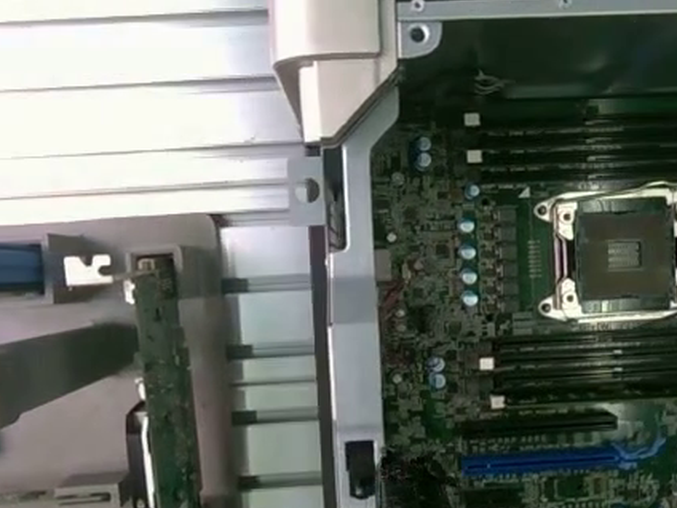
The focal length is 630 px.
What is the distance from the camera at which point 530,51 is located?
0.264 m

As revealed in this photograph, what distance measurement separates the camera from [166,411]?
32.0cm

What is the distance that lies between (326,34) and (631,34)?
0.127 metres

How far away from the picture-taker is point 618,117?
13.91 inches

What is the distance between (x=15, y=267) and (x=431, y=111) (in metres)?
0.233

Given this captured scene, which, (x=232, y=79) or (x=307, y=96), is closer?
(x=307, y=96)

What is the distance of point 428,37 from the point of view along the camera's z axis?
21.5cm

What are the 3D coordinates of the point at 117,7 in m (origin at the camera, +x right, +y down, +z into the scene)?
(-0.131, -0.146, 0.388)

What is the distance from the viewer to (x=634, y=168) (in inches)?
13.89

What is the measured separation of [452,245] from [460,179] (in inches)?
1.48

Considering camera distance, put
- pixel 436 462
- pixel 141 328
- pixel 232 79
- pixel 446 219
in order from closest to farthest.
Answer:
1. pixel 141 328
2. pixel 436 462
3. pixel 446 219
4. pixel 232 79

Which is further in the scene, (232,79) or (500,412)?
(232,79)

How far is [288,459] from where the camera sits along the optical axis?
0.378 meters

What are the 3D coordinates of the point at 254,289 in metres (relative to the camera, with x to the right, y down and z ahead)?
(-0.050, 0.022, 0.382)

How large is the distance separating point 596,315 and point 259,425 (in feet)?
0.688

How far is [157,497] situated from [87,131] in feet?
0.712

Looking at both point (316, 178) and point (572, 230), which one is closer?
point (316, 178)

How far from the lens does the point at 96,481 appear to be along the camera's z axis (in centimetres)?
36.0

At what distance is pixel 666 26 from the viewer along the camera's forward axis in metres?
0.241

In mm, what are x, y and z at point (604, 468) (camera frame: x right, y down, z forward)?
(155, 126, 351)

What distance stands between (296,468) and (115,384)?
0.119m

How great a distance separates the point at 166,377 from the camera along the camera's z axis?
32.4 centimetres

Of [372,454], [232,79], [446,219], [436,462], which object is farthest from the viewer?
[232,79]
